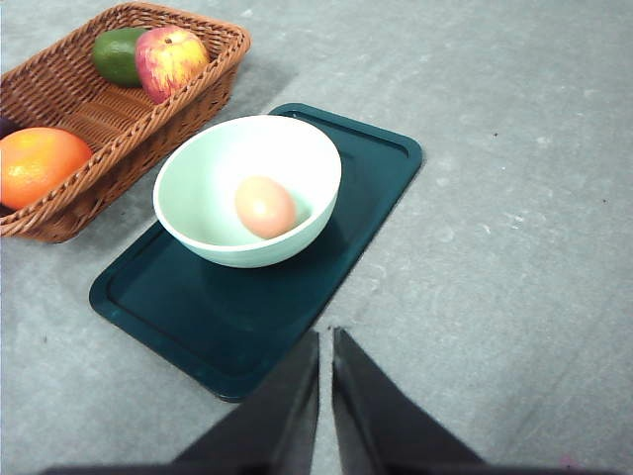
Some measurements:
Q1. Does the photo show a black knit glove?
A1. No.

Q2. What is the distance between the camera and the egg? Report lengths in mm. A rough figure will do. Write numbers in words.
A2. Three hundred twenty-nine millimetres.

